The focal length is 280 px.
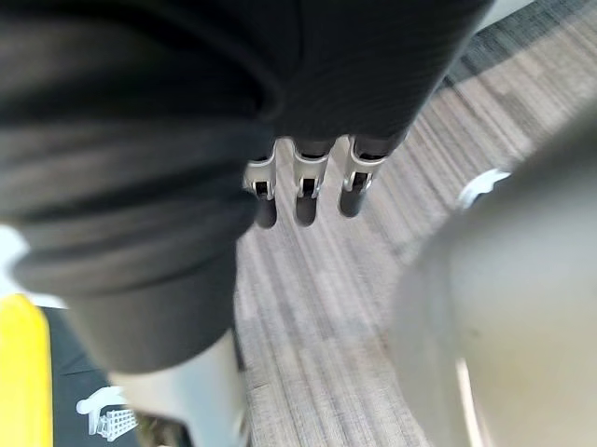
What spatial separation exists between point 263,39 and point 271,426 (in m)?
0.693

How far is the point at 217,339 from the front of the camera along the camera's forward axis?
0.211 feet

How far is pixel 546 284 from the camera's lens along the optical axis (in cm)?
18.5

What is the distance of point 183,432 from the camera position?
0.063m

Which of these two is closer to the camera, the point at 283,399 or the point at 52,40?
the point at 52,40

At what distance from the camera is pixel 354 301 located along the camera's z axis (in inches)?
22.65

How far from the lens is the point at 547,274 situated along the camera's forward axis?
0.185 metres

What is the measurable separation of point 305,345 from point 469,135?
0.532m

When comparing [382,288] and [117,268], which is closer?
[117,268]

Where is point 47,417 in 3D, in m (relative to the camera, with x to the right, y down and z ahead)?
(-0.264, 0.198, 0.305)

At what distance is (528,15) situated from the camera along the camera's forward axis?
1.791 ft

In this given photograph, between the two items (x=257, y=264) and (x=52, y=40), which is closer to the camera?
(x=52, y=40)

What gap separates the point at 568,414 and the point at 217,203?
0.265 metres

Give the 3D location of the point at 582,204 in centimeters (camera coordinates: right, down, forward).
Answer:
(18.4, -2.0, 17.6)

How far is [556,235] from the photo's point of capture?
0.602 ft

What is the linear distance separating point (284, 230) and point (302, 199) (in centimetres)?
52.4

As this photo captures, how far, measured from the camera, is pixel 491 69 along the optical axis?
55.7 cm

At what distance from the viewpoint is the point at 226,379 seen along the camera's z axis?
0.067 metres

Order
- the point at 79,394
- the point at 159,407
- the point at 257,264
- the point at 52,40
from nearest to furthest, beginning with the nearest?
the point at 52,40 < the point at 159,407 < the point at 79,394 < the point at 257,264

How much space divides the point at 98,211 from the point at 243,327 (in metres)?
0.671

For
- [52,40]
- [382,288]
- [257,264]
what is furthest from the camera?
[257,264]

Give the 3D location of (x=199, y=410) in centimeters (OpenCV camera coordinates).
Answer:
(-2.0, 3.9, 6.4)

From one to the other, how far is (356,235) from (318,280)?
0.422ft
